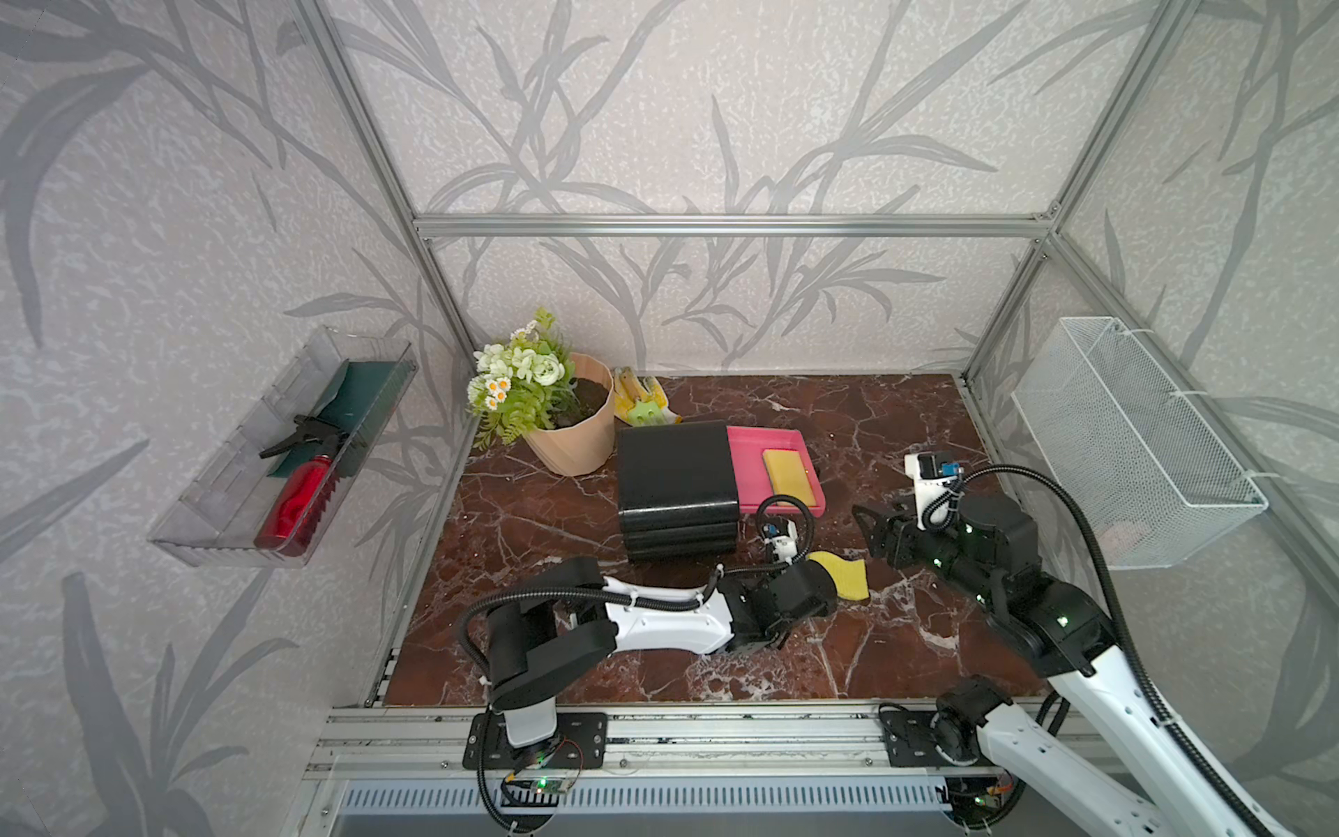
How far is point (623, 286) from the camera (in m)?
1.08
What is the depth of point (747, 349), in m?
1.22
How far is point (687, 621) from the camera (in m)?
0.54
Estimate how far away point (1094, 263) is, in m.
0.89
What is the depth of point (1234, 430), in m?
0.65
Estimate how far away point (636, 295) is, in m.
1.10
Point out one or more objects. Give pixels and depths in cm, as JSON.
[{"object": "white wire mesh basket", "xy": [1160, 494], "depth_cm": 61.9}, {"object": "beige flower pot", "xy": [576, 446], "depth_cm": 94.3}, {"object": "green white artificial flowers", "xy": [517, 383], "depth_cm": 81.4}, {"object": "dark green trowel", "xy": [359, 393], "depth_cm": 76.8}]
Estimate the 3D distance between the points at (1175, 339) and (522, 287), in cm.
113.2
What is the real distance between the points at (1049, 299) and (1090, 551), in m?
0.68
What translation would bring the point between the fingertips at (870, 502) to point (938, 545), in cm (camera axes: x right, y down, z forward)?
4.1, 3.0, -12.1
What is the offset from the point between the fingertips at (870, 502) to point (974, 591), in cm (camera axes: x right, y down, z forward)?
5.9, 6.9, -16.6
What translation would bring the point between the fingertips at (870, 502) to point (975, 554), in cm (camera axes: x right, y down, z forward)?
4.8, 2.4, -18.7
